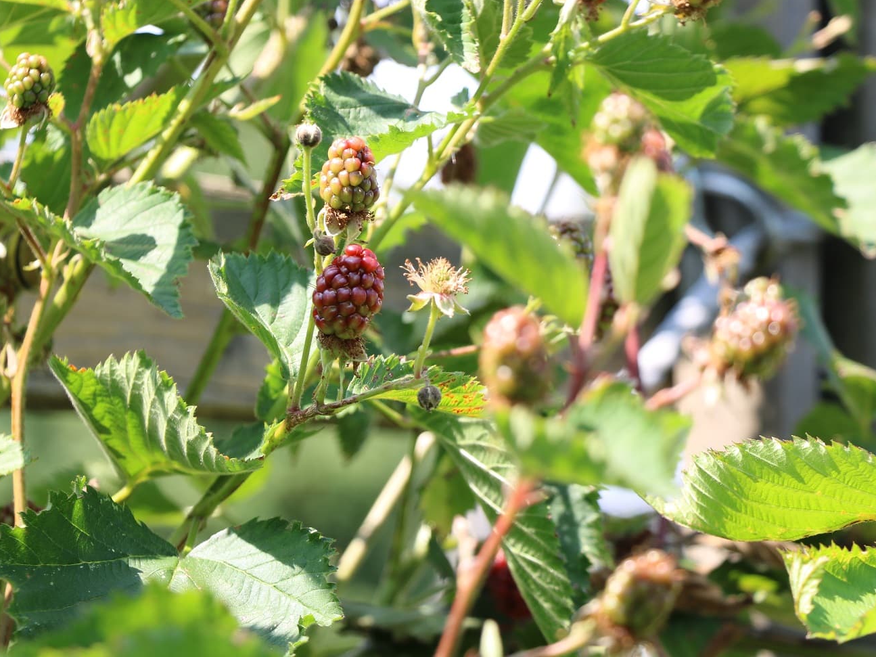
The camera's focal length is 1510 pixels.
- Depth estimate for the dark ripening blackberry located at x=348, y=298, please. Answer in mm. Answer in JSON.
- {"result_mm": 318}
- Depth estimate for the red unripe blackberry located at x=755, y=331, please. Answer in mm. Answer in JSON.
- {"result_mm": 327}
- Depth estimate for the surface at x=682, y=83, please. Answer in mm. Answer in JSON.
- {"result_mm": 397}
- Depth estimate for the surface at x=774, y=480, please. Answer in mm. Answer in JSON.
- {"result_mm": 340}
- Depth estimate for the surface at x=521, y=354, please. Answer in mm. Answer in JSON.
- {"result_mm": 241}
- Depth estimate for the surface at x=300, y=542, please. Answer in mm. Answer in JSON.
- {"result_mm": 350}
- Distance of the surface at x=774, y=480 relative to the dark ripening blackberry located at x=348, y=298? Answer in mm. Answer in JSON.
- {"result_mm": 106}
